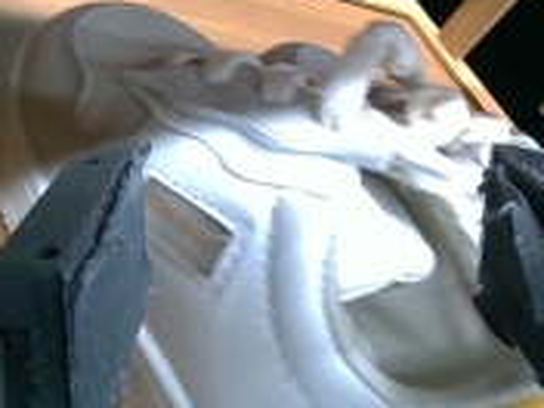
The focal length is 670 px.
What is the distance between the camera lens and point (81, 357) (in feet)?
0.234

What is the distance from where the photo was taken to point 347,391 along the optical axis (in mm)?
102

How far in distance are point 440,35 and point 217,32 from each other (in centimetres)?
17.9

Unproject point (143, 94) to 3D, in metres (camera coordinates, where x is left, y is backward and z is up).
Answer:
(0.023, -0.117, 0.020)

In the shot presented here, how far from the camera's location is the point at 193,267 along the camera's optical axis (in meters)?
0.099

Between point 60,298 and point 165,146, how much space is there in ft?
0.137

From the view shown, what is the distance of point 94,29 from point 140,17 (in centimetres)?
1.5

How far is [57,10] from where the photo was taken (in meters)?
0.209

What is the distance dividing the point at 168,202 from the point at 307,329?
29mm

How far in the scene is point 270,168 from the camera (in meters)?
0.118

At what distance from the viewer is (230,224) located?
3.90 inches

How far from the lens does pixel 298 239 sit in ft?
0.368

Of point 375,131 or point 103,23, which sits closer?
point 375,131

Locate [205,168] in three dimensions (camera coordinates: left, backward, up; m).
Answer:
(0.010, -0.103, 0.006)

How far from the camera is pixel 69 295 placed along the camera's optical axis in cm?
6.8

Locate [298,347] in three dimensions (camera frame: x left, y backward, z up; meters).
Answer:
(-0.004, -0.106, -0.022)

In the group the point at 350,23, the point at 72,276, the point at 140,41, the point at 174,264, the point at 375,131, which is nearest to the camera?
the point at 72,276

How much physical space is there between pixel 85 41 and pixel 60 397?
0.098 meters

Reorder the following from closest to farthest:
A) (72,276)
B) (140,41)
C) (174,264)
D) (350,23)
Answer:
(72,276) < (174,264) < (140,41) < (350,23)

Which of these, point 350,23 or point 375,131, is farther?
point 350,23

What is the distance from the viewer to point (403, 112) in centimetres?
12.6

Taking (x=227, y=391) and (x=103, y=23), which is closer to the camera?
(x=227, y=391)

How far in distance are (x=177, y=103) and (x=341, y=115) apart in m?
0.030
